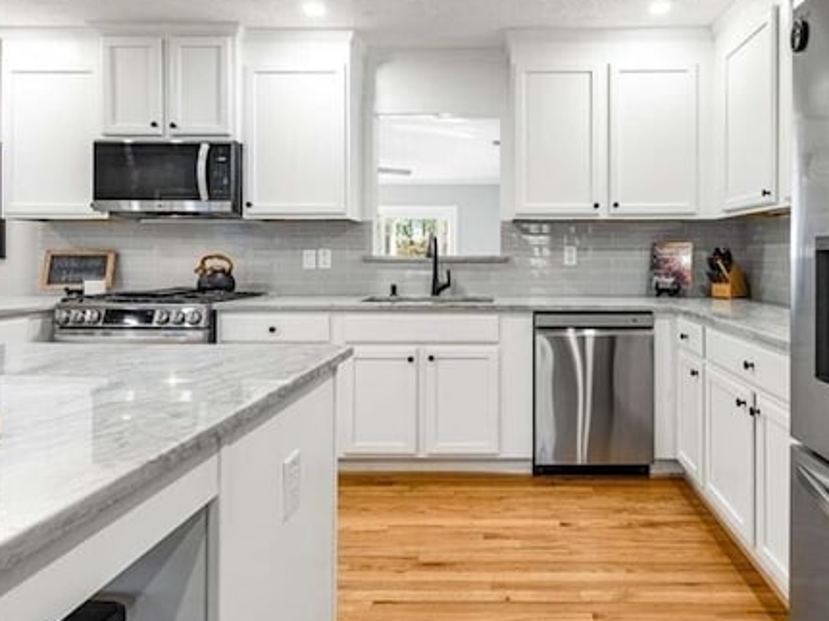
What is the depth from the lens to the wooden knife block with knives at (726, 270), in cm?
365.2
